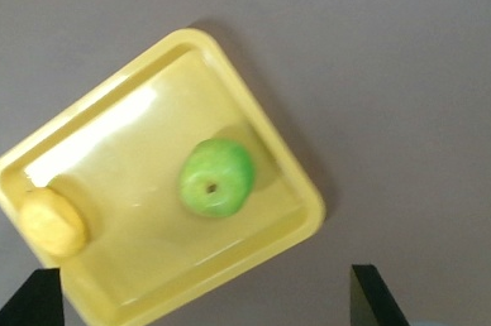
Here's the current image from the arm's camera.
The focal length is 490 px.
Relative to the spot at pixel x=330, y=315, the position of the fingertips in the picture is higher.
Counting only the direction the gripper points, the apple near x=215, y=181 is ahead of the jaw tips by 0.32 m.
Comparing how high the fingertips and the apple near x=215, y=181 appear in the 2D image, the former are lower.
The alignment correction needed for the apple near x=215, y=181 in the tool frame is 0.01 m left and 0.06 m down.
